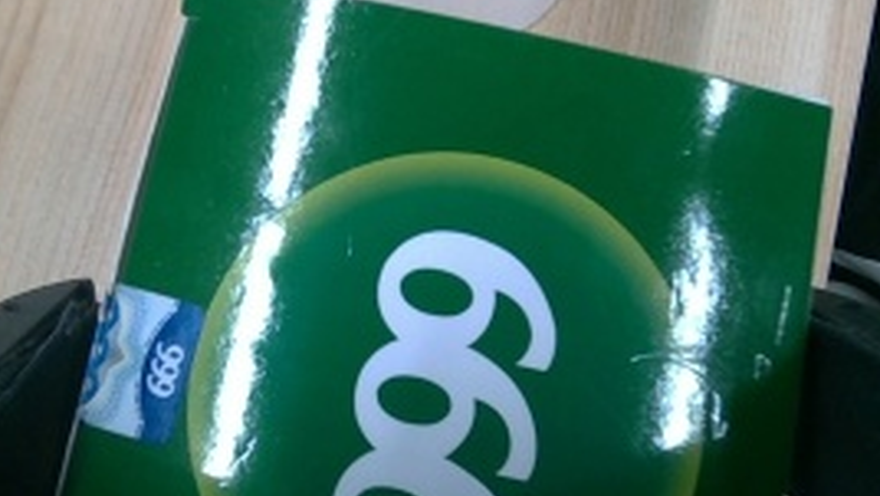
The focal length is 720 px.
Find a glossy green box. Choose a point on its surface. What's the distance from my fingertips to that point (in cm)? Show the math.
Where the fingertips would meet: pixel (406, 317), depth ~ 11.4 cm
Glossy green box: pixel (474, 225), depth ~ 7.8 cm
Ahead = object depth - fingertip depth = 7.8 - 11.4 = -3.6 cm
Right of the fingertips ~ 0.4 cm
Down from the fingertips ~ -1.2 cm
Distance = sqrt(ahead**2 + right**2 + down**2) = sqrt((-3.6)**2 + 0.4**2 + (-1.2)**2) = 3.8 cm
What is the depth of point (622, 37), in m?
0.165
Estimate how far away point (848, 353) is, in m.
0.071
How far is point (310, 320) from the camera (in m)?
0.076
